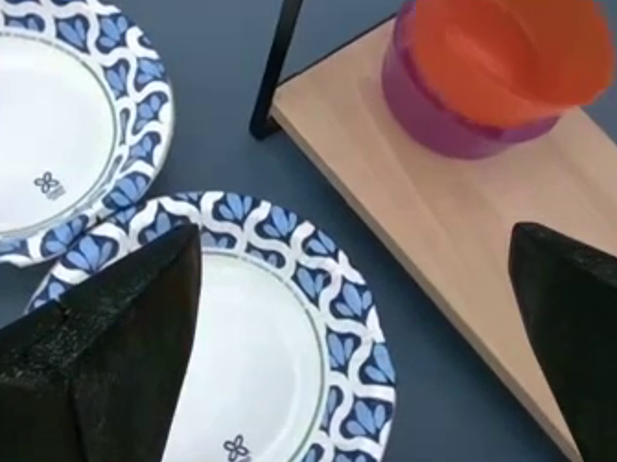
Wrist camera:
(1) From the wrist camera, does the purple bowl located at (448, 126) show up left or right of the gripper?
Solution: right
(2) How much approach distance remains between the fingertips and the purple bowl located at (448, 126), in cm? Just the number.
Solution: 23.8
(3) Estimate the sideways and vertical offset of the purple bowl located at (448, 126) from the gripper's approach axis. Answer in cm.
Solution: right: 7.4, down: 5.2
